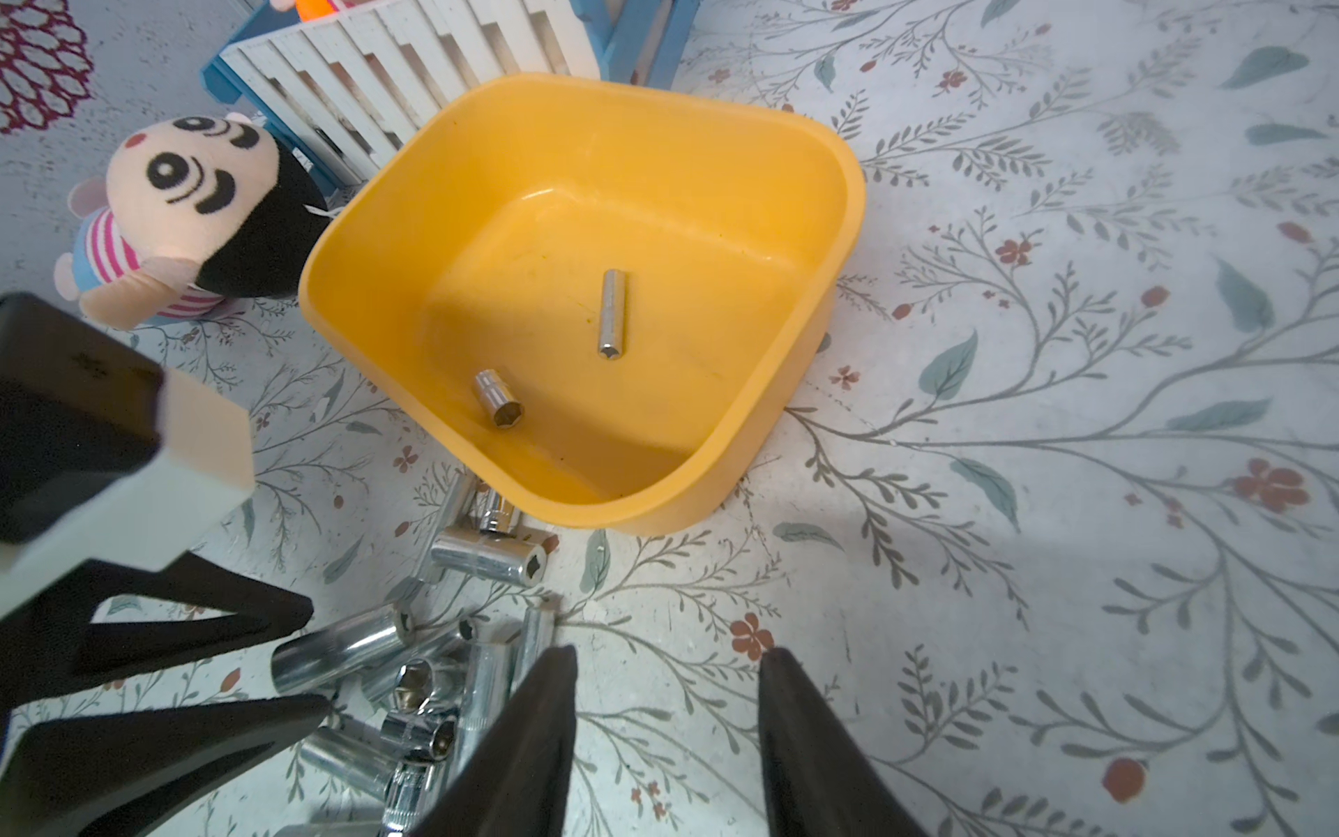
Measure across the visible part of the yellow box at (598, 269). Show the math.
Real span: about 16.5 cm
Opposite edges: (455, 454), (729, 103)
Apparent span = sqrt((729 - 455)^2 + (454 - 103)^2) = 445 px
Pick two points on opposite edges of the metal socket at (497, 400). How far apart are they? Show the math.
Real span: about 3.0 cm
Opposite edges: (478, 373), (515, 424)
Apparent span = sqrt((515 - 478)^2 + (424 - 373)^2) = 63 px
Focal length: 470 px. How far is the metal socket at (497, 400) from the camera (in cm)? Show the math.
Depth = focal length * real span / apparent span = 470 * 3.0 / 63 = 22.4 cm
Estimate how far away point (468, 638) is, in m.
0.194
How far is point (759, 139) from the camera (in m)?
0.188
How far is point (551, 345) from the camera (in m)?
0.249
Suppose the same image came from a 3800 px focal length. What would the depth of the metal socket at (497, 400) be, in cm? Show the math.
Depth = focal length * real span / apparent span = 3800 * 3.0 / 63 = 181.0 cm
